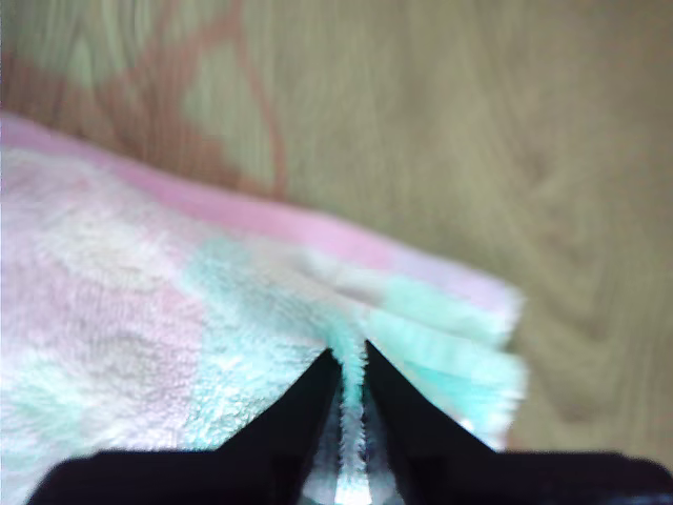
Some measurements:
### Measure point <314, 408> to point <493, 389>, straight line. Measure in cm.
8.4 centimeters.

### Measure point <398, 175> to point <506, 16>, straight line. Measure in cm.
9.2 centimeters.

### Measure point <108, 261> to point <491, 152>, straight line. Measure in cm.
14.0 centimeters.

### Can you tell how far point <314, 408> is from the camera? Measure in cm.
9.2 centimeters.

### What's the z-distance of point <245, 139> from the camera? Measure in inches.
6.9 inches.

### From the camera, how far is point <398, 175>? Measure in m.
0.177 meters.

